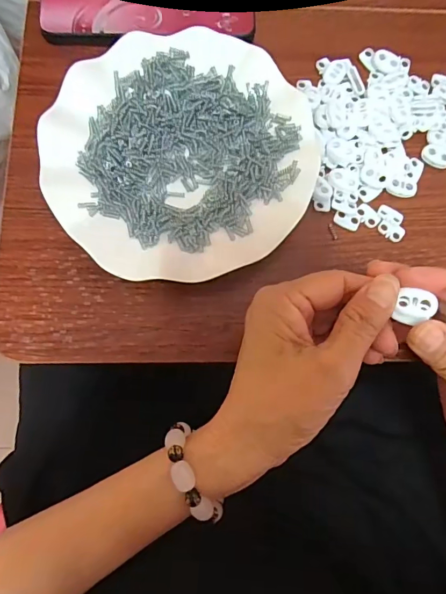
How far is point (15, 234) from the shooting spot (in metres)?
0.295

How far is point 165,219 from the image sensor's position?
0.291 metres

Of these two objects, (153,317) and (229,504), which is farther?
(229,504)

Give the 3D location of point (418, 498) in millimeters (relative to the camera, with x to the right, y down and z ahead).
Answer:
(170, 176, 369)

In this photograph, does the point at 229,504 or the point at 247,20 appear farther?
the point at 229,504

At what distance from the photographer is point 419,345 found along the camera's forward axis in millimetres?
213

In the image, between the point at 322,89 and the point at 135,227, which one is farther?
the point at 322,89

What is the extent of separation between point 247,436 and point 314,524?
0.239 meters

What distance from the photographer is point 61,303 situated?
0.950 feet

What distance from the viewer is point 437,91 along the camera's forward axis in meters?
0.329

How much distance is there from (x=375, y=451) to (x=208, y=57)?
0.361m

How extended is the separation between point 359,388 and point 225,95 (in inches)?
11.19

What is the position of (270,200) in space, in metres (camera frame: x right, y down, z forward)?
(0.033, -0.067, 0.293)

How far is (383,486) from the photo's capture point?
1.241ft

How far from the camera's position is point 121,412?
16.64 inches

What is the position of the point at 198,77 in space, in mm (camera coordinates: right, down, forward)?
(-18, -163, 314)

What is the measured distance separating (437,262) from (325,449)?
20.2 cm

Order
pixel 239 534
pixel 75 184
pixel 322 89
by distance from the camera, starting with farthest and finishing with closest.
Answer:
1. pixel 239 534
2. pixel 322 89
3. pixel 75 184

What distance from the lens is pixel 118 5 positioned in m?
0.331

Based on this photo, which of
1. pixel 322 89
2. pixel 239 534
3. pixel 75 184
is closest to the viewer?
pixel 75 184

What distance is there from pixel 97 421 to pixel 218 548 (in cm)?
15.8

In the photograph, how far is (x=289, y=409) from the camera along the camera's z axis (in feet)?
0.634

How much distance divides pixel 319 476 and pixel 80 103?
0.371 m
